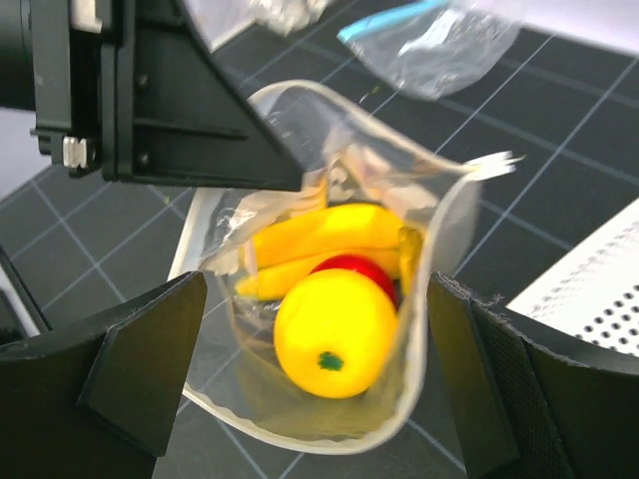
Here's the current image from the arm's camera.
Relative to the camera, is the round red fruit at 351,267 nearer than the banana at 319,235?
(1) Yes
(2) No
(1) Yes
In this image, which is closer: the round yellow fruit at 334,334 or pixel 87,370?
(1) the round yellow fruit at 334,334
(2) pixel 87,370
(2) pixel 87,370
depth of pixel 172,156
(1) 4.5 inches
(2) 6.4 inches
(2) 6.4 inches
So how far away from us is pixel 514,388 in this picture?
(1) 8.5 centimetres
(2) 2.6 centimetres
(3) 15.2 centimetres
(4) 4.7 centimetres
(1) 8.5 centimetres
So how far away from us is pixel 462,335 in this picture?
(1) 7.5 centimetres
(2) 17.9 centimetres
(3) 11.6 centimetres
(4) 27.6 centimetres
(3) 11.6 centimetres
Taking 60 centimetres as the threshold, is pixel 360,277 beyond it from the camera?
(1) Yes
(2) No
(2) No
